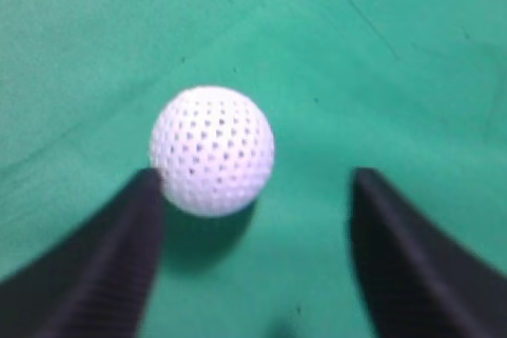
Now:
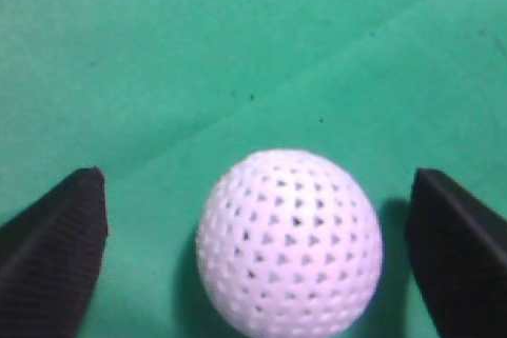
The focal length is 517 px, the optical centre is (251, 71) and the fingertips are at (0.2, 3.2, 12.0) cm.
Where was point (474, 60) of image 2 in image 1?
[336, 16]
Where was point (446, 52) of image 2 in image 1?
[315, 12]
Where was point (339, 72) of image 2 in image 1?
[243, 34]
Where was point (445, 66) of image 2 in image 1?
[316, 22]
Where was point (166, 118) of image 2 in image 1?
[122, 82]
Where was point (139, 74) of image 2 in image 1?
[100, 52]
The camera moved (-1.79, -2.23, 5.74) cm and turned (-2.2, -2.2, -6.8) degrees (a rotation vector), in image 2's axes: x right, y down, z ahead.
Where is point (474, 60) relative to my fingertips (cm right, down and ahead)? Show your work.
In image 1: (336, 16)
Lens distortion: small
With the camera's turn undone = (336, 16) rotated by (2.2, 2.2, 6.8) degrees = (364, 7)
Disparity in x = 364 - 474 = -110 px
Pixels from centre = 364 - 251 = 113 px
Depth = (focal length × move right - pixels from centre × move ahead) / disparity = (517 × (-1.79) - 113 × 5.74) / (-110) = (-925.43 - 648.62) / (-110) = -1574.05 / (-110) = 14.3 cm
Right of the camera = (x - centre x) × depth / focal length = (474 - 251) × 14.3 / 517 = 6.2 cm
Down from the camera = (y - centre y) × depth / focal length = (60 - 71) × 14.3 / 517 = -0.3 cm
From the fingertips = (right, down, depth) - fingertips = (6.2, -0.3, 14.3) - (0.2, 3.2, 12.0) = (6.0, -3.5, 2.3) cm
Between the fingers? no
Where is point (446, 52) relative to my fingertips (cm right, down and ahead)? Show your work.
In image 1: (315, 12)
Lens distortion: small
With the camera's turn undone = (315, 12) rotated by (2.2, 2.2, 6.8) degrees = (343, 1)
Disparity in x = 343 - 446 = -103 px
Pixels from centre = 343 - 251 = 92 px
Depth = (focal length × move right - pixels from centre × move ahead) / disparity = (517 × (-1.79) - 92 × 5.74) / (-103) = (-925.43 - 528.08) / (-103) = -1453.51 / (-103) = 14.1 cm
Right of the camera = (x - centre x) × depth / focal length = (446 - 251) × 14.1 / 517 = 5.3 cm
Down from the camera = (y - centre y) × depth / focal length = (52 - 71) × 14.1 / 517 = -0.5 cm
From the fingertips = (right, down, depth) - fingertips = (5.3, -0.5, 14.1) - (0.2, 3.2, 12.0) = (5.1, -3.7, 2.1) cm
Between the fingers? no
